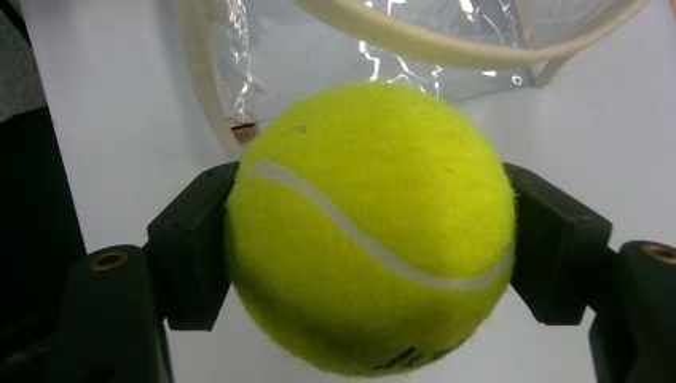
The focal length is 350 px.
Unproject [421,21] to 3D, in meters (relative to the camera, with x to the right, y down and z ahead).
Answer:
(0.067, -0.135, 0.275)

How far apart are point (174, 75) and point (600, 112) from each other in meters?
0.339

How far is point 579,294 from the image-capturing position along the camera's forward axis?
7.4cm

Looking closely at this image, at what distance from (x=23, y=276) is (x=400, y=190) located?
48.8cm

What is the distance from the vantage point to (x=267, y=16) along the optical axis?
28.1 centimetres

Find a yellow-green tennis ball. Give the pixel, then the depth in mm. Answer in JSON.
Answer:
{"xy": [370, 232], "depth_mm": 65}

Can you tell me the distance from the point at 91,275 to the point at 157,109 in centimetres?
25.4

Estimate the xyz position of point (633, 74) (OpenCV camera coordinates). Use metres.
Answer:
(0.229, -0.090, 0.266)

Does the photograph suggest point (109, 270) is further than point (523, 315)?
No

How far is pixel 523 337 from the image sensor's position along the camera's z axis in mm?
265

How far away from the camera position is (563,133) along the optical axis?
26.8 cm

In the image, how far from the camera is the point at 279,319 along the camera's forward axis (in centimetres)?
7.0

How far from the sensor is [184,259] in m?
0.071

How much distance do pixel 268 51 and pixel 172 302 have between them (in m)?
0.247

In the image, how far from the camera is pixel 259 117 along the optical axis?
0.276 metres

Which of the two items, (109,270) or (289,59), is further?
(289,59)

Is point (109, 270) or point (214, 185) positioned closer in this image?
point (109, 270)

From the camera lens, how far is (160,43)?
0.285 m
